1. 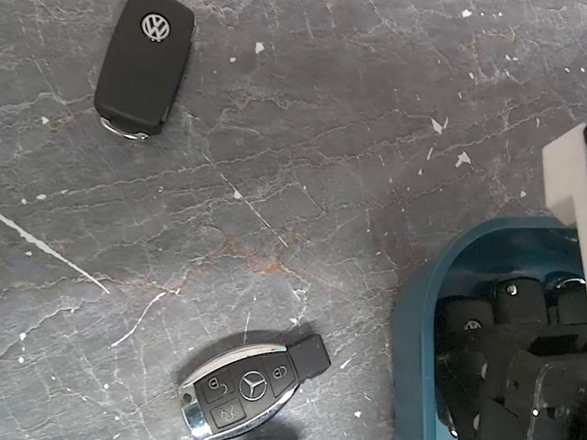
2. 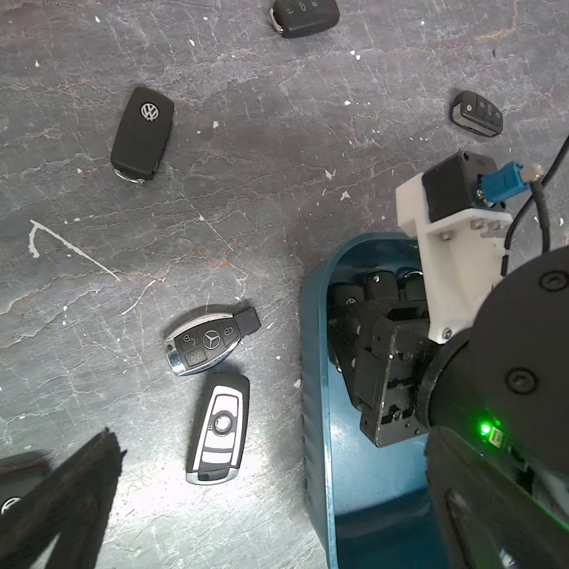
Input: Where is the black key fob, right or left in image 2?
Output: left
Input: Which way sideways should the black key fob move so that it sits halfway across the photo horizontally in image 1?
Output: right
